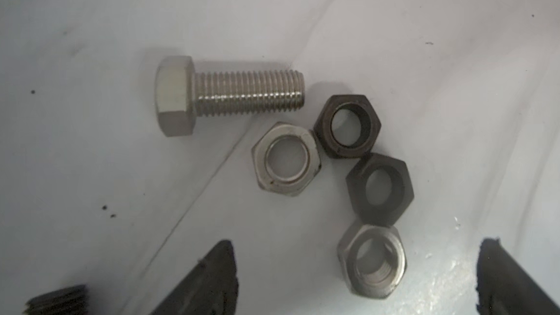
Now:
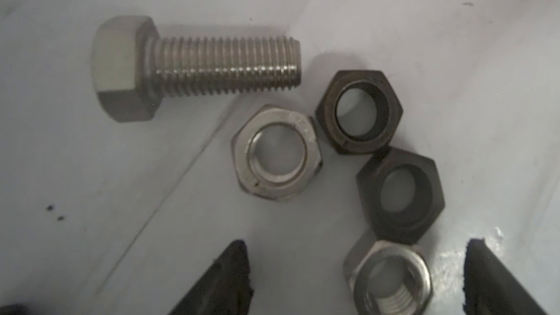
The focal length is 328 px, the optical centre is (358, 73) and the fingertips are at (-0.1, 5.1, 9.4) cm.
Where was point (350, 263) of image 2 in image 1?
[343, 245]
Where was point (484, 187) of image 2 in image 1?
[445, 185]
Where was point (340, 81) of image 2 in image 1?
[333, 103]
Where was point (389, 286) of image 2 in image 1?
[374, 263]
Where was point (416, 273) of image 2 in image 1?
[392, 248]
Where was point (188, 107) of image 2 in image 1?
[216, 125]
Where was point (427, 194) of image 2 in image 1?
[401, 188]
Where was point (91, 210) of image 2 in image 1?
[137, 209]
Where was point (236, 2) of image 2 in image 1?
[252, 43]
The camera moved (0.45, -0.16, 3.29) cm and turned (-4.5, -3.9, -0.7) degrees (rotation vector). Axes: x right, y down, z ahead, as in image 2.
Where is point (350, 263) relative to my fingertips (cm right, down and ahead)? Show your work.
Match in image 1: (343, 245)
Lens distortion: small
Corrected for the turn = (343, 245) rotated by (4.5, 3.9, 0.7) degrees = (364, 213)
Shift in y = 213 − 263 = -50 px
Pixels from centre = 213 − 73 = 140 px
Depth = (focal length × move down − pixels from centre × move ahead) ÷ shift = (328 × (-0.16) − 140 × 3.29) ÷ (-50) = (-52.48 − 460.6) ÷ (-50) = -513.08 ÷ (-50) = 10.3 cm
Right of the camera ≈ -0.2 cm
Down from the camera ≈ 5.6 cm
Offset = (right, down, depth) − fingertips = (-0.2, 5.6, 10.3) − (-0.1, 5.1, 9.4) = (-0.1, 0.5, 0.9) cm
Between the fingers? maybe
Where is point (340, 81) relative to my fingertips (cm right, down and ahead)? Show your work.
Match in image 1: (333, 103)
Lens distortion: small
Corrected for the turn = (333, 103) rotated by (4.5, 3.9, 0.7) degrees = (355, 77)
Shift in x = 355 − 340 = 15 px
Pixels from centre = 355 − 358 = -3 px
Depth = (focal length × move right − pixels from centre × move ahead) ÷ shift = (328 × 0.45 − (-3) × 3.29) ÷ 15 = (147.6 − (-9.87)) ÷ 15 = 157.47 ÷ 15 = 10.5 cm
Right of the camera = (x − centre x) × depth ÷ focal length = (340 − 358) × 10.5 ÷ 328 = -0.6 cm
Down from the camera = (y − centre y) × depth ÷ focal length = (81 − 73) × 10.5 ÷ 328 = 0.3 cm
Offset = (right, down, depth) − fingertips = (-0.6, 0.3, 10.5) − (-0.1, 5.1, 9.4) = (-0.5, -4.8, 1.1) cm
Between the fingers? no
